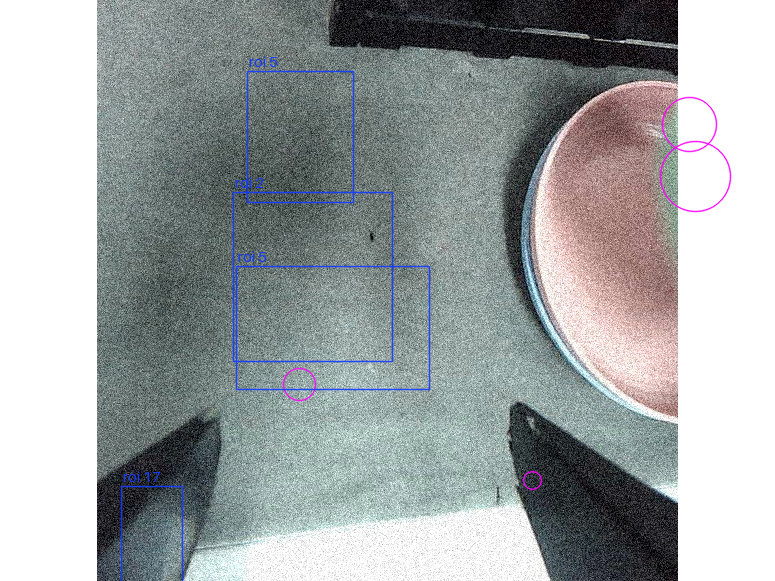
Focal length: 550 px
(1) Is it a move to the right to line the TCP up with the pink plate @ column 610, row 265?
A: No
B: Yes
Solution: B
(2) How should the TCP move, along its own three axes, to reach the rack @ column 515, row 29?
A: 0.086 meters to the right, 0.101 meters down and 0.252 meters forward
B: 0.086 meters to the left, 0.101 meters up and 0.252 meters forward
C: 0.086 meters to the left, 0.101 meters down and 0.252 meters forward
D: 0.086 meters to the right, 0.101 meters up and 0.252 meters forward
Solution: D
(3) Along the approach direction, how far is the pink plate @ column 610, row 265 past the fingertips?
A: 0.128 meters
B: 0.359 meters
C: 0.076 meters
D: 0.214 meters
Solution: D
